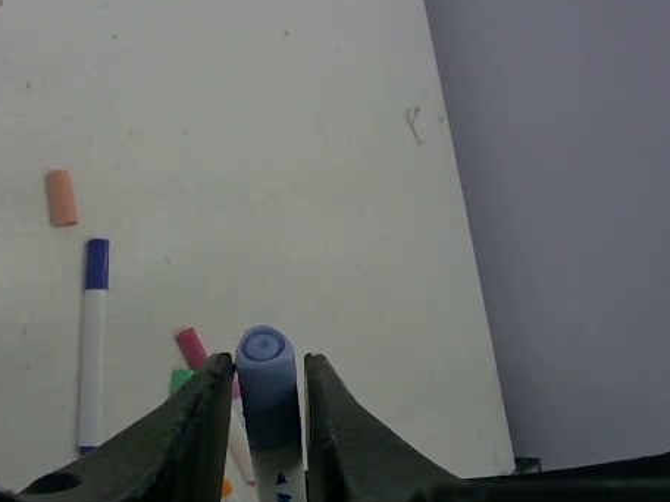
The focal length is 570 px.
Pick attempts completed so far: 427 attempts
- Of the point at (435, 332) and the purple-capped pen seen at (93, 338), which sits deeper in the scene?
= point at (435, 332)
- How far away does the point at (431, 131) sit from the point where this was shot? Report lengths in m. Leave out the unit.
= 0.689
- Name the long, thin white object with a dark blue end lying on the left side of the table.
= It is a marker pen with a dark blue cap.
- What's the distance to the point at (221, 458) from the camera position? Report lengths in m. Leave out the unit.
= 0.128
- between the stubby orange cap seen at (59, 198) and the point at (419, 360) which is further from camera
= point at (419, 360)
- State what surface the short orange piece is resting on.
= On the white tabletop
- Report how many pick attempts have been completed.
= 427 attempts
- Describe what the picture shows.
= A gripper's dark fingers are around a blue-capped marker above a white tabletop with other markers and loose caps on it.
